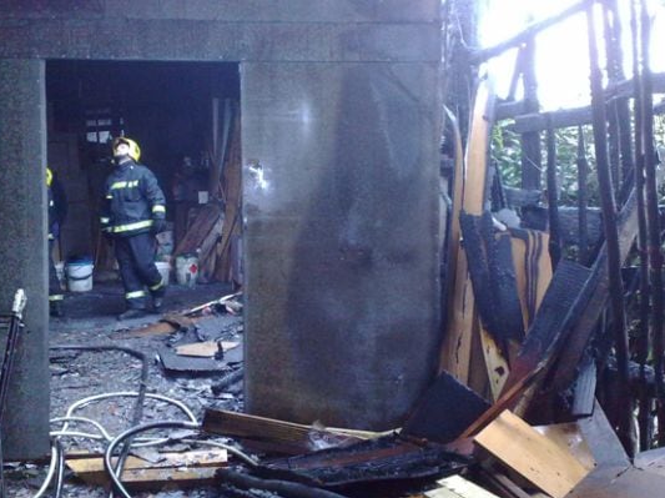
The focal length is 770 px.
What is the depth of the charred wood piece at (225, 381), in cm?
628.3
